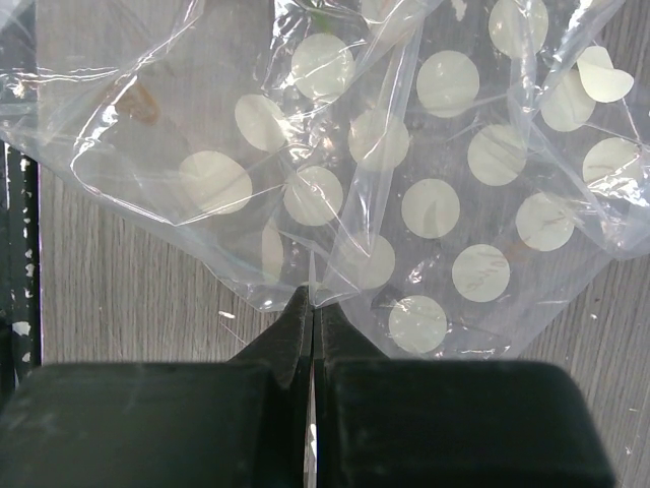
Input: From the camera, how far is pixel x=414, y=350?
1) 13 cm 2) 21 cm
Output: 2) 21 cm
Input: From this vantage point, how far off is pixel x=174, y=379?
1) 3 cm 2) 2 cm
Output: 1) 3 cm
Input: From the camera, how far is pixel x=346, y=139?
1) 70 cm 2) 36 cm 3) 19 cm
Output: 3) 19 cm
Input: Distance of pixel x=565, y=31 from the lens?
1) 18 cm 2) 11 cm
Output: 1) 18 cm
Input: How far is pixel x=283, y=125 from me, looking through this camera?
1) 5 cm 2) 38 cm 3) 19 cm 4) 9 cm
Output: 3) 19 cm
